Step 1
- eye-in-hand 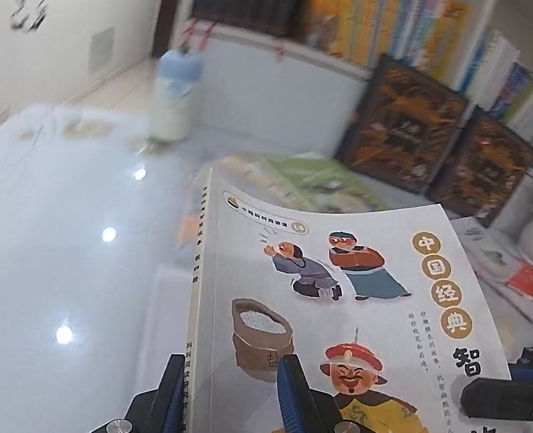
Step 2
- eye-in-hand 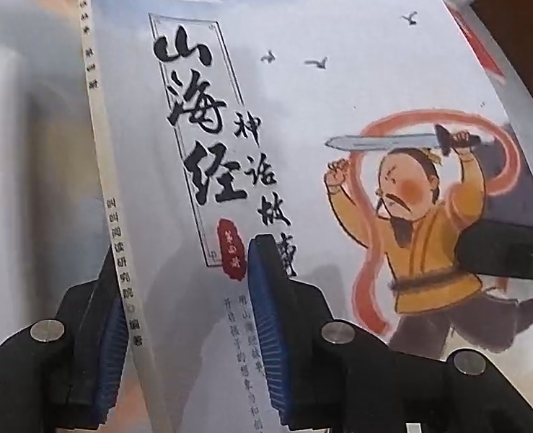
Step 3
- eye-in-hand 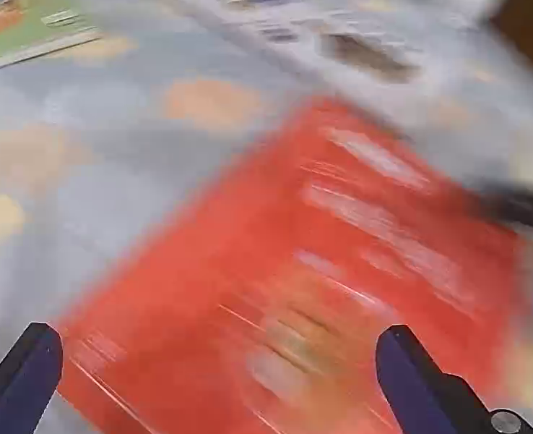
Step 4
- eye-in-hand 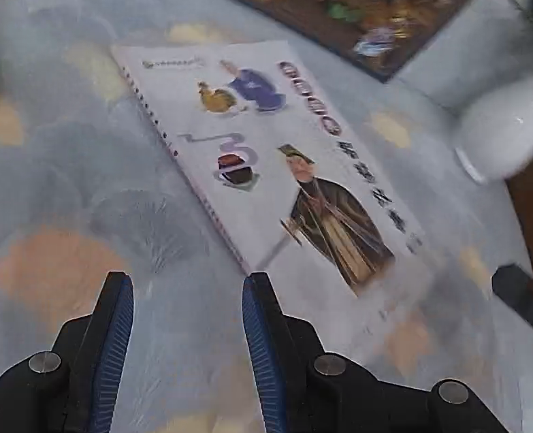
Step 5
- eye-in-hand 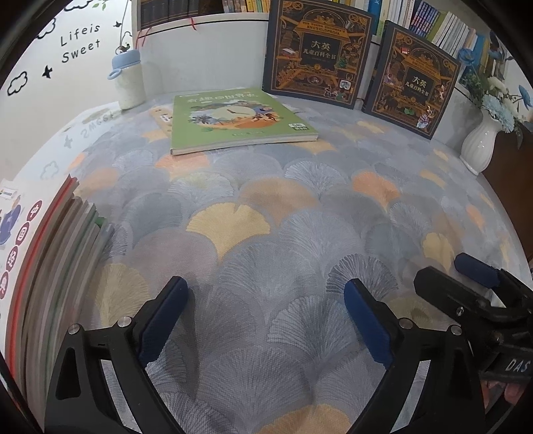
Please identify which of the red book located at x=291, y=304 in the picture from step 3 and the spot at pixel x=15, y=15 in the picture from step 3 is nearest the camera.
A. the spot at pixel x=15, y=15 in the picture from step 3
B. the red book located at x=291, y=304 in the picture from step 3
B
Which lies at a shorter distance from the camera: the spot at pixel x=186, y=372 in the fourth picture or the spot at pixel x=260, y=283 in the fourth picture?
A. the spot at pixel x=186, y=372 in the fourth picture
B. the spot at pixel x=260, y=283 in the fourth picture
B
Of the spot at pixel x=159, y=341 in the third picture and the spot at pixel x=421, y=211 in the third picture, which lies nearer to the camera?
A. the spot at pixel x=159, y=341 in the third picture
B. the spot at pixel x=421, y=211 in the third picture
A
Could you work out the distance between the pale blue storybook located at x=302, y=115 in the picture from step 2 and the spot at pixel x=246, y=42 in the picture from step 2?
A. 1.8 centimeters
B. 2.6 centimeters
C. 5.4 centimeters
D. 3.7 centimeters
D
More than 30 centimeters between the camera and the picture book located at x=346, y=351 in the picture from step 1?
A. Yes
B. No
B
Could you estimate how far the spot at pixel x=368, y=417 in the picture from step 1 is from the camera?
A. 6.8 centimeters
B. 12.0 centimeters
B
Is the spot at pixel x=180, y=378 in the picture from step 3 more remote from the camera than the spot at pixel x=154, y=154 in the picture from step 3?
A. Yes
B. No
B
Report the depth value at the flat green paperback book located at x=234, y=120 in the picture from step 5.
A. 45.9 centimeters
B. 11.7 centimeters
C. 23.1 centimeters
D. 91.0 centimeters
C
